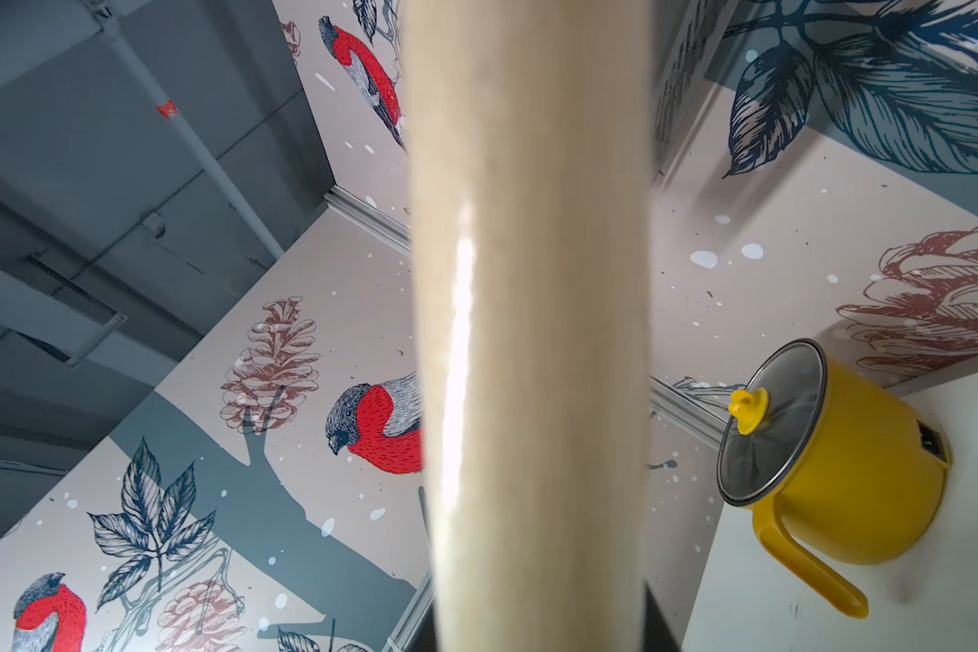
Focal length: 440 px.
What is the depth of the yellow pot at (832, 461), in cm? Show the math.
Physical span ~ 17.0 cm
Opposite edges: (768, 551), (880, 388)
Apparent span = sqrt((880 - 768)**2 + (551 - 388)**2) = 198 px
Depth = focal length * physical span / apparent span = 440 * 17.0 / 198 = 37.8 cm
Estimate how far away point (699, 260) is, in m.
0.553
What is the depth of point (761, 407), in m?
0.430
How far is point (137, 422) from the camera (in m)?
0.738
